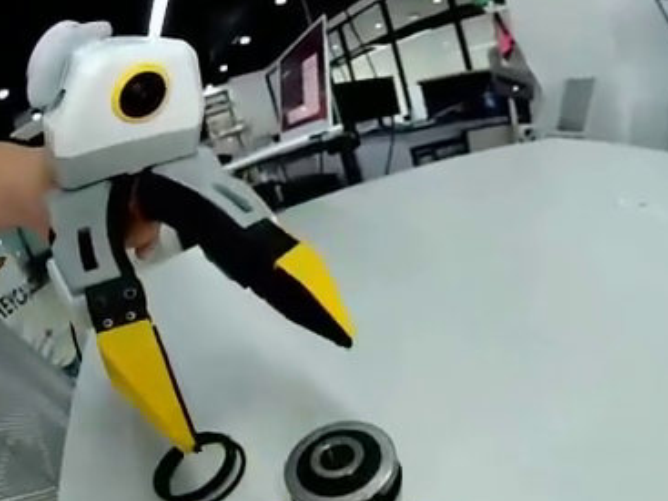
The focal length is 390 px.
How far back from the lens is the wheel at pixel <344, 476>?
About 11 cm.
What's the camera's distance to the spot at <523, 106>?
Close to 216 cm.
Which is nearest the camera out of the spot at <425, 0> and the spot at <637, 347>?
The spot at <637, 347> is closest.
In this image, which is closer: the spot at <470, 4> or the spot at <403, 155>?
The spot at <403, 155> is in front.
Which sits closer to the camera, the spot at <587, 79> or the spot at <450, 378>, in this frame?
The spot at <450, 378> is closest.
